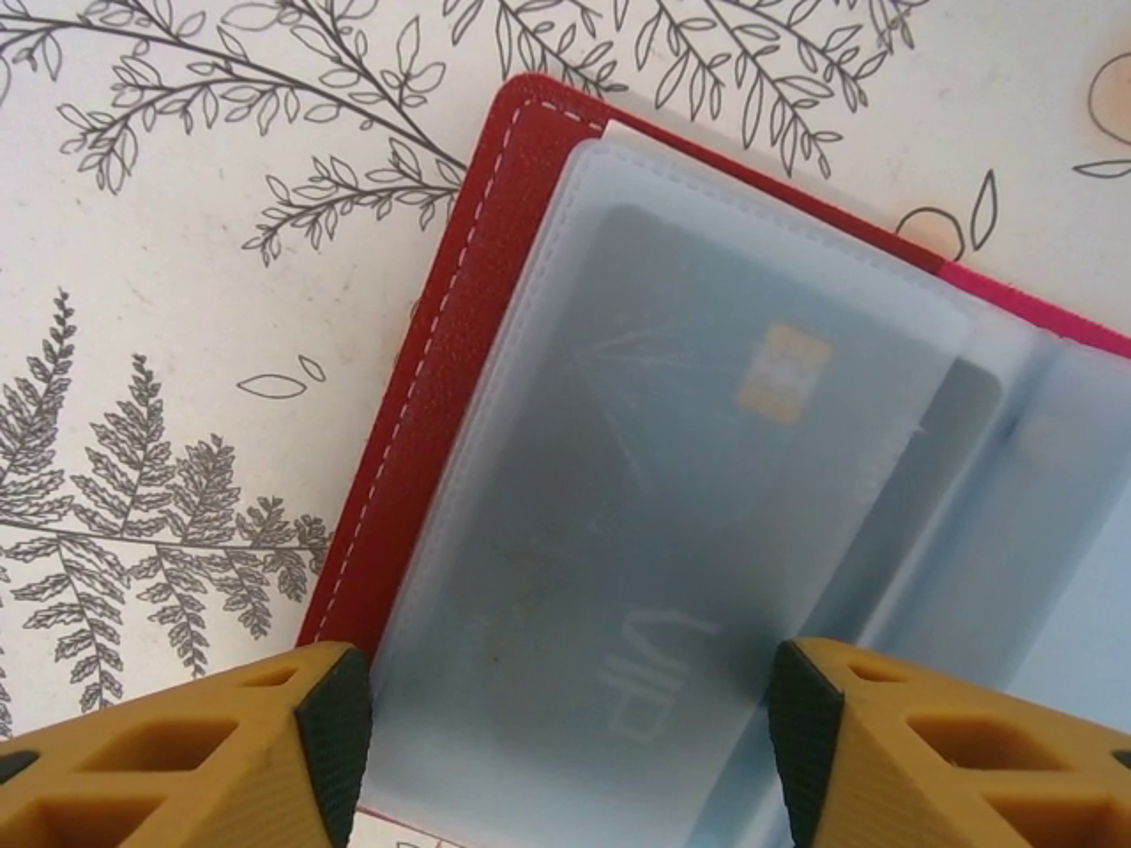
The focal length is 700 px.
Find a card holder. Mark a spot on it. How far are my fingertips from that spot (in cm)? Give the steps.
Where the fingertips would meet: at (571, 676), depth ≈ 9.4 cm
Card holder: at (748, 433), depth ≈ 8.6 cm
Forward = object depth − fingertip depth = 8.6 − 9.4 = -0.8 cm
Right of the fingertips ≈ 2.2 cm
Down from the fingertips ≈ -3.3 cm
Distance = √(forward² + right² + down²) = √((-0.8)² + 2.2² + (-3.3)²) = 4.0 cm
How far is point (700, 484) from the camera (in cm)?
8.8
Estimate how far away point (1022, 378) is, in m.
0.085
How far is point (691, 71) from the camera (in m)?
0.086
